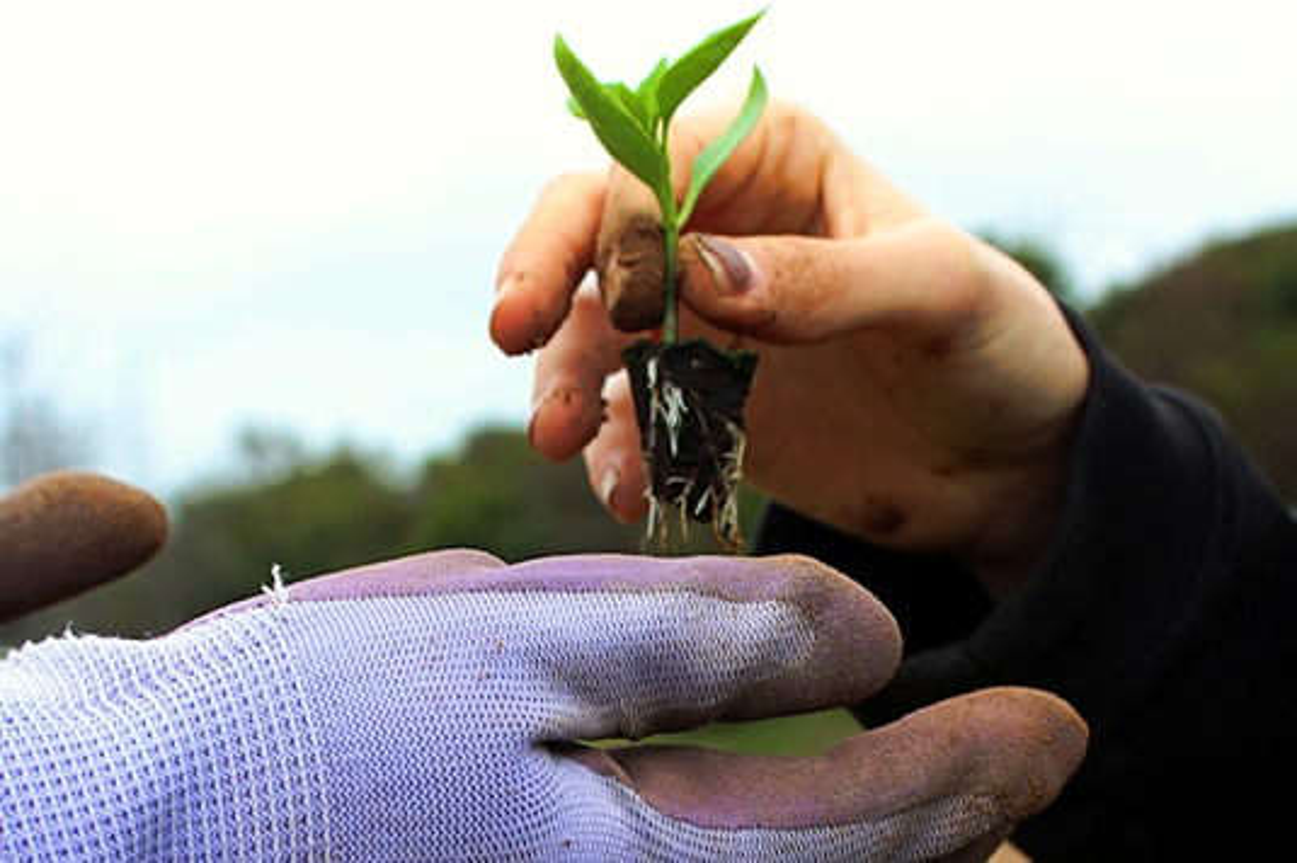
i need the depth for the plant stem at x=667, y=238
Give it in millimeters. 392 mm
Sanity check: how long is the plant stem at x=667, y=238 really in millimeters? 47 mm
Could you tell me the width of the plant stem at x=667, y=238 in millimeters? 3 mm
